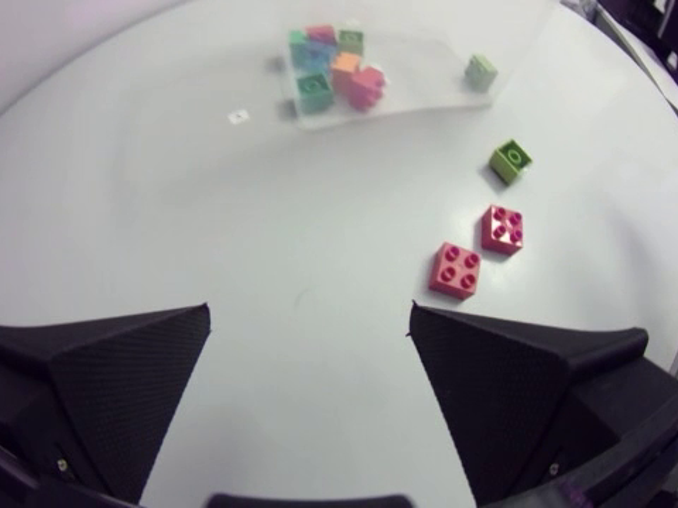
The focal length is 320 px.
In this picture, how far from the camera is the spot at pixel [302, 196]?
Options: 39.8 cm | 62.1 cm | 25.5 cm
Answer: 25.5 cm
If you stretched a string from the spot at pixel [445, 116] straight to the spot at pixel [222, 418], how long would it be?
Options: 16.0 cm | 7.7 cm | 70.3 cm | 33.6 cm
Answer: 33.6 cm
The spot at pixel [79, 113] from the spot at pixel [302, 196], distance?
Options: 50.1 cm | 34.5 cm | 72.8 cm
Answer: 34.5 cm
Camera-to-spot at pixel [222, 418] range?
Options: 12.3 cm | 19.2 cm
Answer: 19.2 cm
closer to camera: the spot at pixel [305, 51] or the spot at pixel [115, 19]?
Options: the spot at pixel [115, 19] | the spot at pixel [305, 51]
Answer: the spot at pixel [305, 51]
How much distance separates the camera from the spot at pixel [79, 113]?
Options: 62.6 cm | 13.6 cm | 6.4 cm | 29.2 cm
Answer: 29.2 cm
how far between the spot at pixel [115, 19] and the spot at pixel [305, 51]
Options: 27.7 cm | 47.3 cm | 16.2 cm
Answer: 47.3 cm
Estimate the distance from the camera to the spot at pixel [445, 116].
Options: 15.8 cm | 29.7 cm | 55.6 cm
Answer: 29.7 cm
